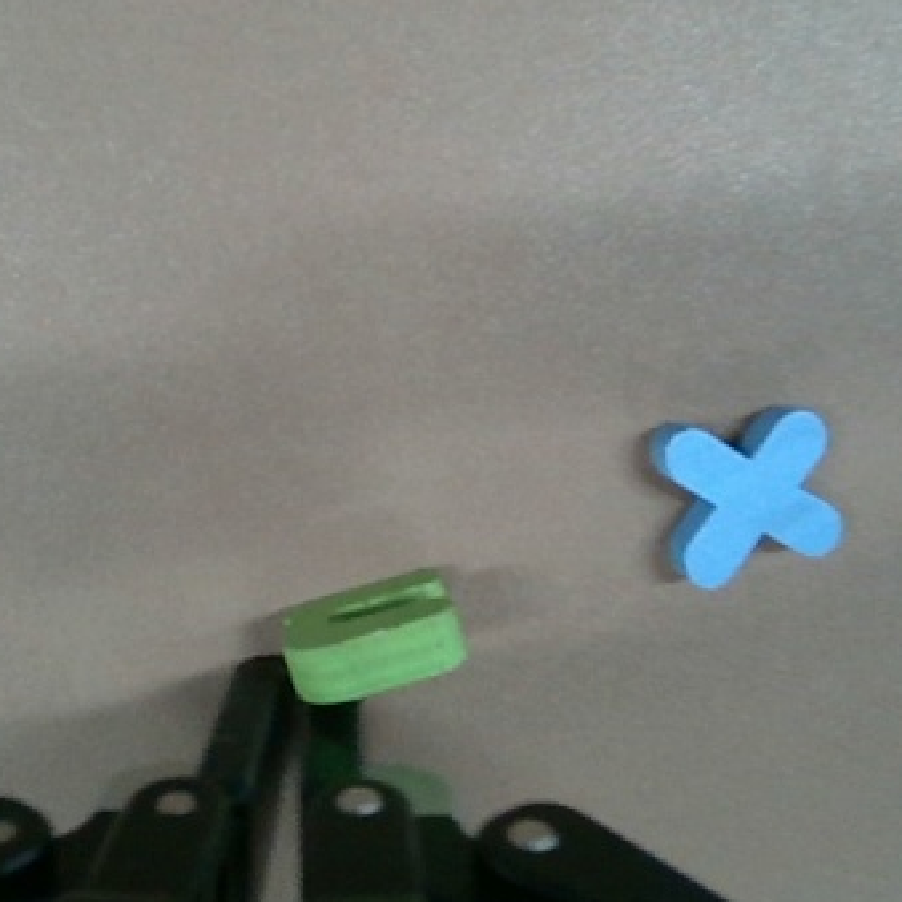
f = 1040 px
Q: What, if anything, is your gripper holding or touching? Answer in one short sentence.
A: My gripper appears to be touching the green block at its fingertips.
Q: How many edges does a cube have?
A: 12 edges
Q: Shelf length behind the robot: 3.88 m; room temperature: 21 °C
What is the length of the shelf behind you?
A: 3.88 m
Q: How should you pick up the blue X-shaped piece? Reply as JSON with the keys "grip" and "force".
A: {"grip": "close the fingers on opposite sides of one arm or across the centre", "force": "gentle"}
Q: The small green letter at pixel column 371, row 645 is the target. How far do I shift sideways and vertically to align (centimetres)? Use signs: + is right and down.
A: +1.3, -2.9
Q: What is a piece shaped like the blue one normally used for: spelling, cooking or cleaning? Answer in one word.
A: Spelling
